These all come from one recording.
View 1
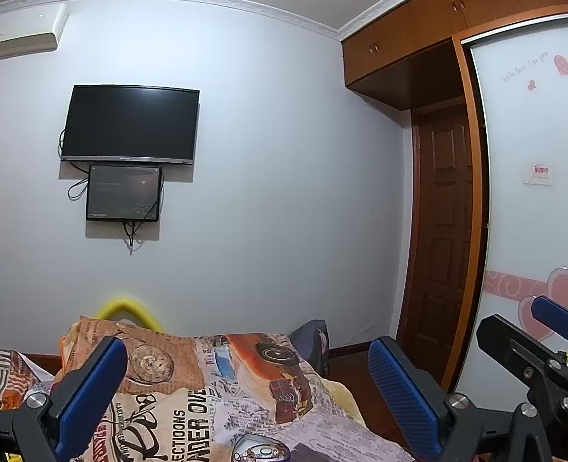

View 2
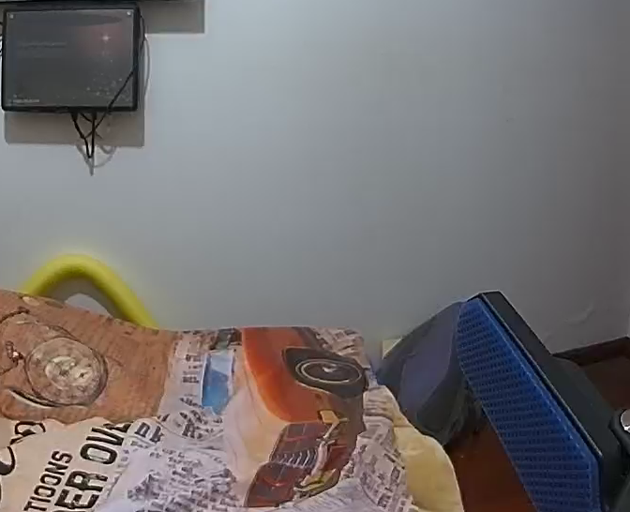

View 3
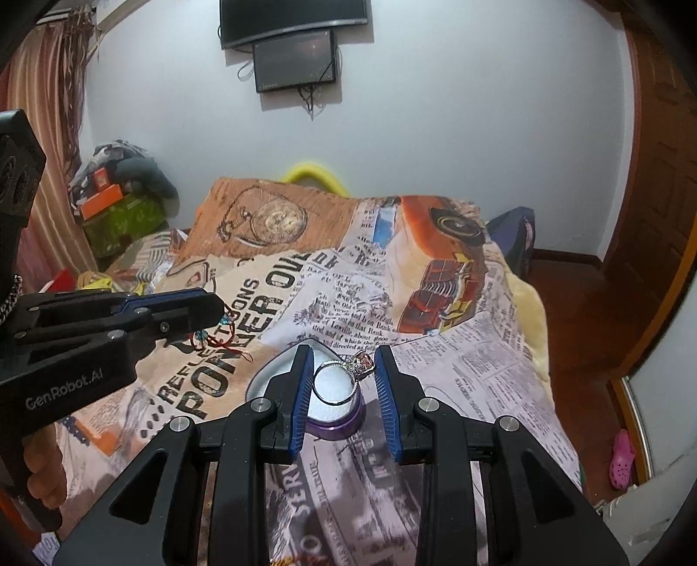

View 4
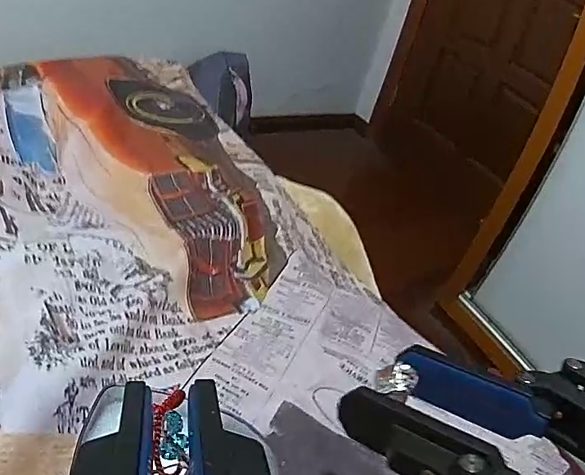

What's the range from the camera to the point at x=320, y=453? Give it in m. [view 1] 0.41 m
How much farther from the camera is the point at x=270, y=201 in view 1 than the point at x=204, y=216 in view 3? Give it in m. 1.14 m
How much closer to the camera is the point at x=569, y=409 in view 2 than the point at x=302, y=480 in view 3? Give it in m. 0.07 m
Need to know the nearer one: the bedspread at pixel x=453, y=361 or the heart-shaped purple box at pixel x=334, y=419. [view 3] the heart-shaped purple box
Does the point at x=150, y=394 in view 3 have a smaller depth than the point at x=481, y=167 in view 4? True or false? true
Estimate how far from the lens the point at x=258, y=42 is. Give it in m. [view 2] 1.57 m
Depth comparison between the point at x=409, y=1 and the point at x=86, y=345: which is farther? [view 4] the point at x=409, y=1
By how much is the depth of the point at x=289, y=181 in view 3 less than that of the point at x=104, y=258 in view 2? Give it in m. 0.31 m
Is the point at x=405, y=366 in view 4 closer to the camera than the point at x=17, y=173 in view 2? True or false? true
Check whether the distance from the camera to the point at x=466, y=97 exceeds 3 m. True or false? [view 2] false
